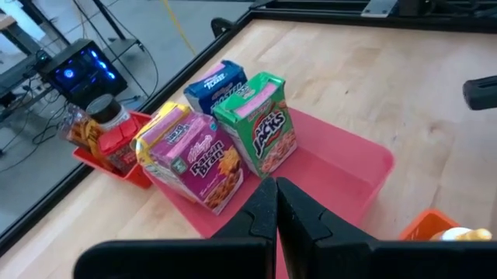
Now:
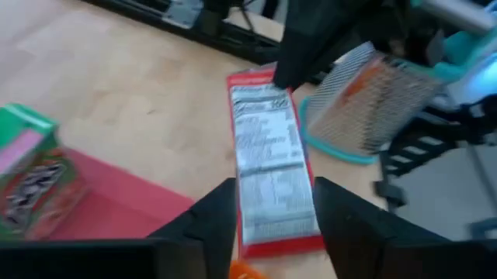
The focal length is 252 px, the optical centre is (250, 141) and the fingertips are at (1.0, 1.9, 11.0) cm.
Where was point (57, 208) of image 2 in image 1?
[278, 151]
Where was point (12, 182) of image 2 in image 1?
[260, 118]
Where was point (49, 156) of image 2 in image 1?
[278, 107]
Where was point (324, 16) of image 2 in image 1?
out of view
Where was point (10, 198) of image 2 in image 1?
[257, 130]
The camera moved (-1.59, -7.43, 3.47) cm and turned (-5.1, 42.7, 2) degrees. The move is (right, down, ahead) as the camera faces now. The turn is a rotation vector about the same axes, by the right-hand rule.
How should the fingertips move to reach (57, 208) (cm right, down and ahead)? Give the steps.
Match in image 1: (278, 151)
Lens distortion: small
Corrected for the turn = (278, 151) rotated by (5.1, -42.7, -2) degrees = (64, 130)
Parallax in y = 130 - 208 = -78 px
Pixels from centre = 130 - 141 = -11 px
Depth = (focal length * move down - pixels from centre * move ahead) / parallax = (252 * (-7.43) - (-11) * 3.47) / (-78) = (-1872.36 - (-38.17)) / (-78) = -1834.19 / (-78) = 23.5 cm
Right of the camera ~ -18.2 cm
Down from the camera ~ 6.3 cm
Offset = (right, down, depth) - fingertips = (-18.2, 6.3, 23.5) - (1.0, 1.9, 11.0) = (-19.2, 4.4, 12.5) cm
Is that point where the fingertips would close? no
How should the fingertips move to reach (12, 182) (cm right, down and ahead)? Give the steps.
Match in image 1: (260, 118)
Lens distortion: small
Corrected for the turn = (260, 118) rotated by (5.1, -42.7, -2) degrees = (32, 87)
Parallax in y = 87 - 182 = -95 px
Pixels from centre = 87 - 141 = -54 px
Depth = (focal length * move down - pixels from centre * move ahead) / parallax = (252 * (-7.43) - (-54) * 3.47) / (-95) = (-1872.36 - (-187.38)) / (-95) = -1684.98 / (-95) = 17.7 cm
Right of the camera ~ -16.9 cm
Down from the camera ~ 2.9 cm
Offset = (right, down, depth) - fingertips = (-16.9, 2.9, 17.7) - (1.0, 1.9, 11.0) = (-17.9, 1.0, 6.7) cm
Is that point where the fingertips would close? no
